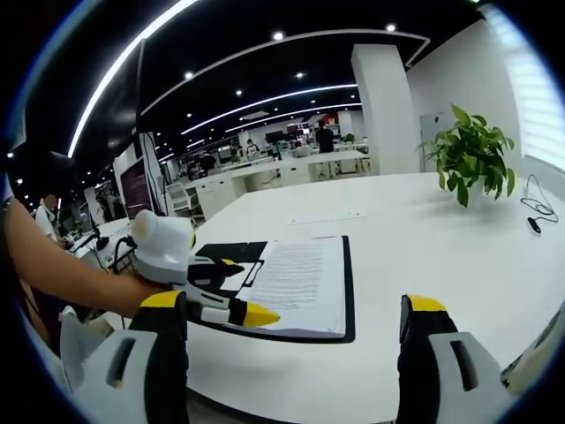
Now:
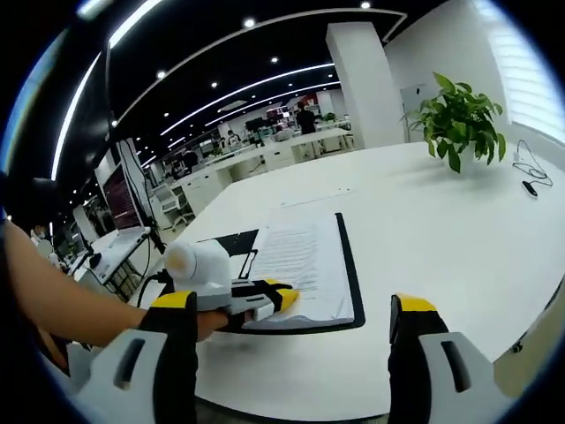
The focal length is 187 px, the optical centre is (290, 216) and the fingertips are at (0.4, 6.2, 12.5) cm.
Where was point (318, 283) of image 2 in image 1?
[318, 297]
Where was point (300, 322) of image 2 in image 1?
[296, 332]
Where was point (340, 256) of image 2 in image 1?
[341, 275]
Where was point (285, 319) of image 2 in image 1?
[283, 327]
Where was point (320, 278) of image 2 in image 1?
[320, 293]
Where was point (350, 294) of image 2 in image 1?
[344, 312]
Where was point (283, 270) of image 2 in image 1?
[286, 282]
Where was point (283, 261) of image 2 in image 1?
[287, 274]
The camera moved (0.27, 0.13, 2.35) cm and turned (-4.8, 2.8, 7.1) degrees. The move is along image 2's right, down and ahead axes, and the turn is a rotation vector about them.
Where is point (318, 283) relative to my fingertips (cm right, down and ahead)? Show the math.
In image 1: (318, 297)
Lens distortion: small
Without the rotation = (318, 297) rotated by (4.8, -2.8, -7.1) degrees = (316, 275)
Parallax in y = 275 - 283 = -8 px, too small to triangulate
Estimated depth: about 29.0 cm
Right of the camera: about 4.6 cm
Down from the camera: about 11.0 cm
From the fingertips = (right, down, depth) - fingertips = (4.6, 11.0, 29.0) - (0.4, 6.2, 12.5) = (4.2, 4.8, 16.5) cm
Between the fingers? no
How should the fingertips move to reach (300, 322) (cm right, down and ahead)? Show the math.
In image 1: (296, 332)
Lens distortion: too large to triangulate
Estimated depth: about 23.2 cm
Right of the camera: about 1.4 cm
Down from the camera: about 15.0 cm
From the fingertips = (right, down, depth) - fingertips = (1.4, 15.0, 23.2) - (0.4, 6.2, 12.5) = (1.0, 8.8, 10.7) cm
Between the fingers? no
